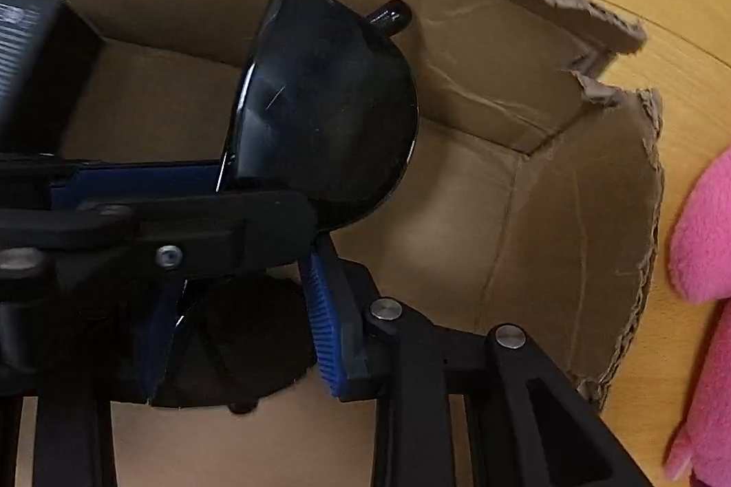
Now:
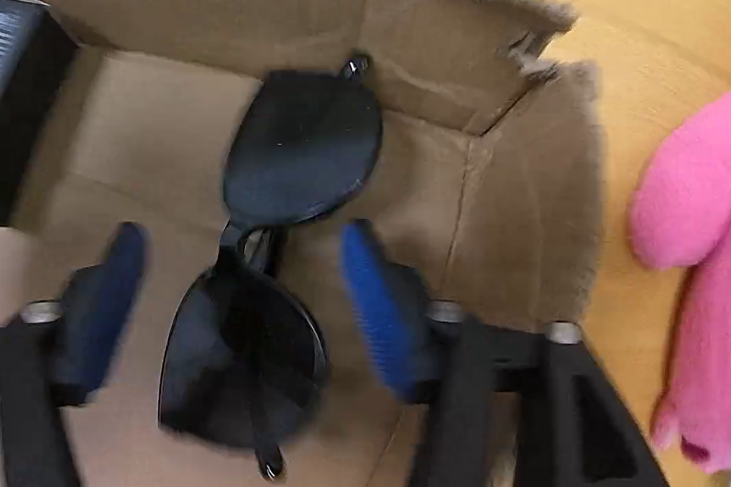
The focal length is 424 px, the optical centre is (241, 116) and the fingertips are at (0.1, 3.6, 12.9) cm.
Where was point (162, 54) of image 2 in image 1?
[192, 54]
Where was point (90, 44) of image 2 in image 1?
[117, 40]
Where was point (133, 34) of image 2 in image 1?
[159, 33]
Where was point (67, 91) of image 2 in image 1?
[94, 88]
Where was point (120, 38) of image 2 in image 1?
[149, 34]
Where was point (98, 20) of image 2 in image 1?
[124, 16]
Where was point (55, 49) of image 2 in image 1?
[78, 45]
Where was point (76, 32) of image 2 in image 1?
[101, 28]
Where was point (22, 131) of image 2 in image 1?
[48, 129]
